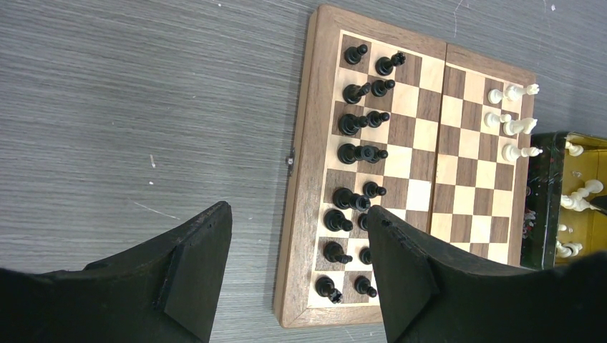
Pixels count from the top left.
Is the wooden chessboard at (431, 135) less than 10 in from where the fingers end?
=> yes
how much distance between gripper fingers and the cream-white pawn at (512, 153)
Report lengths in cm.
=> 31.1
